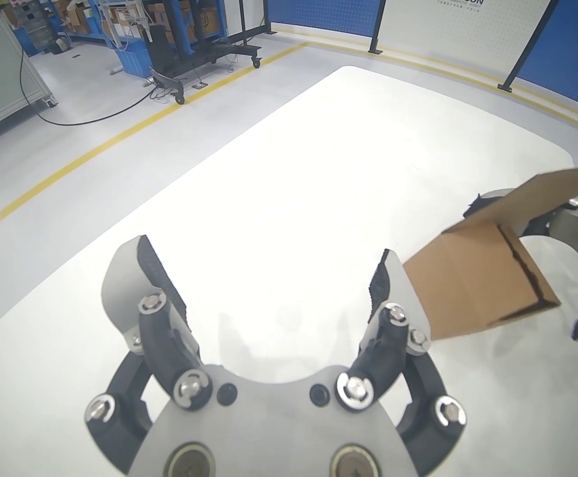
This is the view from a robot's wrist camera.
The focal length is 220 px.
What distance is there between pixel (227, 34) and pixel (495, 424) in cm? Leave out the unit. 374.9
How far is pixel (158, 406) from pixel (284, 287) in cm? Leave out the unit. 15.3
How much is the distance from pixel (259, 17) to pixel (210, 232) in cm? Leave out the unit. 400.0
Pixel (54, 149) is it farther from camera than pixel (284, 287)? True or false? true
What distance separates pixel (259, 17) from the camera in cm? Leave out the unit. 279.6
